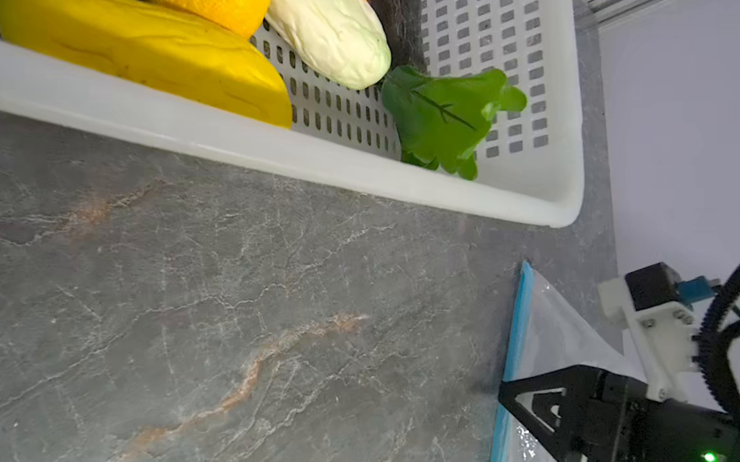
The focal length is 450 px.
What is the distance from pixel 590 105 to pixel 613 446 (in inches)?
18.94

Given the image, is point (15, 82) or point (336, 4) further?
point (336, 4)

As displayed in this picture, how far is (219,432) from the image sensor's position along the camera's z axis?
0.704 ft

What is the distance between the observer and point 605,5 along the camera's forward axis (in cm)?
78.7

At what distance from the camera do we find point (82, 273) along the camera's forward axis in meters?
0.174

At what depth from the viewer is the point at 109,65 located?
0.150m

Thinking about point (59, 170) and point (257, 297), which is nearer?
point (59, 170)

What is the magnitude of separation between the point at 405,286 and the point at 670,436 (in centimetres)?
17.6

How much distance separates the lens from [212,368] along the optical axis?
216mm

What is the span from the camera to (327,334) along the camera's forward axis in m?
0.280

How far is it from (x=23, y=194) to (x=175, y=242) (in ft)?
0.226

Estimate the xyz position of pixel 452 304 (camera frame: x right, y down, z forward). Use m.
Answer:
(0.061, 0.057, 0.387)

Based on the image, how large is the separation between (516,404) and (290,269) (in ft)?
0.744

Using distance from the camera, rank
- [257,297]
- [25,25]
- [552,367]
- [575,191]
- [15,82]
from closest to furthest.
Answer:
[15,82] → [25,25] → [257,297] → [575,191] → [552,367]

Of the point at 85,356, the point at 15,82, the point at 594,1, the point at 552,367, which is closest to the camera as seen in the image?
the point at 15,82

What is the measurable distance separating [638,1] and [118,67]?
2.615 feet

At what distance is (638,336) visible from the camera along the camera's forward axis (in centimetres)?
36.8

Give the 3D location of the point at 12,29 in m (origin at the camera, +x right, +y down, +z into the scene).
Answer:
(-0.121, -0.065, 0.136)

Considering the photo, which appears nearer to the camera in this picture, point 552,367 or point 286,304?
point 286,304

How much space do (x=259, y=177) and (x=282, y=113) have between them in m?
0.054

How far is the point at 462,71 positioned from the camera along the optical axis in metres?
0.339

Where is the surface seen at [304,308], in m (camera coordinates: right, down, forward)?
(-0.041, 0.044, 0.268)

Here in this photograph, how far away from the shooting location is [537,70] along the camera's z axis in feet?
1.056
